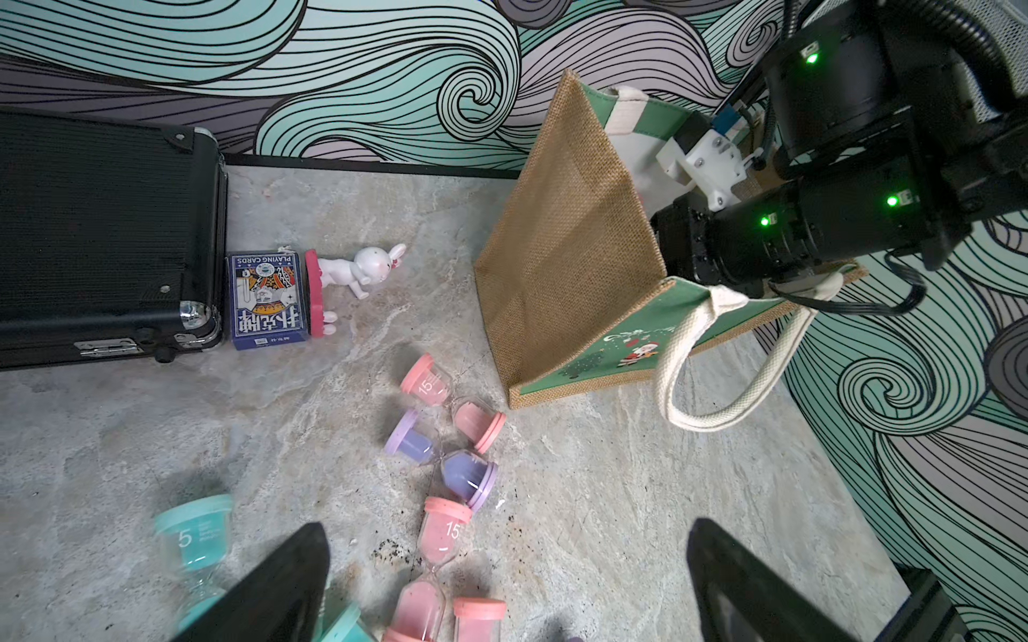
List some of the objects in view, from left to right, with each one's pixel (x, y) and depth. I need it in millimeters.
- blue playing cards box: [266, 289]; 345 mm
- white rabbit figurine: [371, 265]; 378 mm

